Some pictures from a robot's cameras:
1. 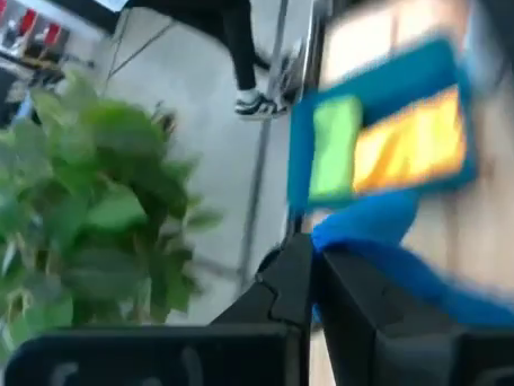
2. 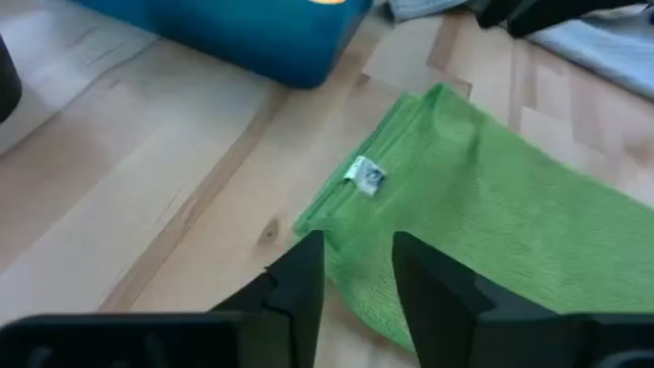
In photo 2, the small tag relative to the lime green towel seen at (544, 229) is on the left.
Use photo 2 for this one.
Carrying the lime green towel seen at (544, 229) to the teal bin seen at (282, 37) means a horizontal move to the left in the frame.
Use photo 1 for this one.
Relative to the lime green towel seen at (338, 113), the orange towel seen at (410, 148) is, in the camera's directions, 3.0 in right, 2.4 in down and 3.6 in back.
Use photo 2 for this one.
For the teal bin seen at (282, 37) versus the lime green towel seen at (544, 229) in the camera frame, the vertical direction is up.
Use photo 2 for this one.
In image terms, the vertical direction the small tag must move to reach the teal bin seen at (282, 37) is up.
